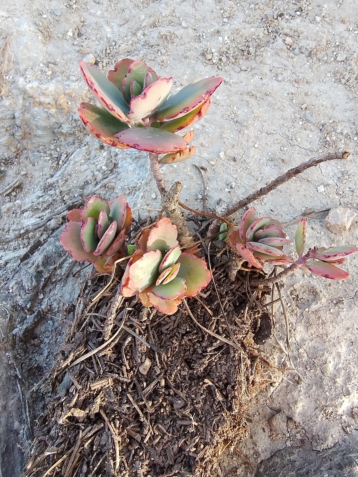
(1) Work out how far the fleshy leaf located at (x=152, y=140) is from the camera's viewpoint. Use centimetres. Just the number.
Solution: 23
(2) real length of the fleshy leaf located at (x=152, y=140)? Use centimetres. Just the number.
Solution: 4
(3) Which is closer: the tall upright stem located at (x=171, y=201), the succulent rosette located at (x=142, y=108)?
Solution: succulent rosette
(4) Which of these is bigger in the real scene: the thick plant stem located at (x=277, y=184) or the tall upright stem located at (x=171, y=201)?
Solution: thick plant stem
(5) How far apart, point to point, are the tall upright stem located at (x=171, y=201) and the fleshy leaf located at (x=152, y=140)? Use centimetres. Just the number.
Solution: 6
